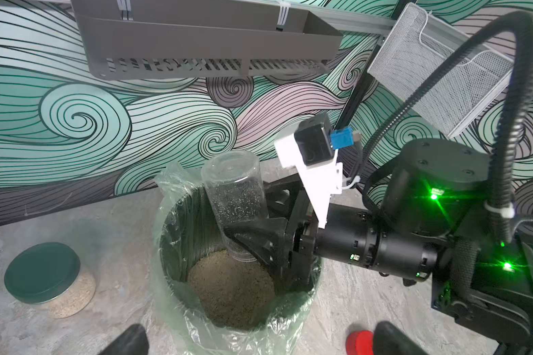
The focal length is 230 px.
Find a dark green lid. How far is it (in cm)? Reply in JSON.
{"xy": [43, 271], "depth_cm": 33.4}
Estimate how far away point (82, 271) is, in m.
0.38
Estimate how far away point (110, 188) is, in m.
0.57
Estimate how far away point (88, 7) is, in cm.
29.6
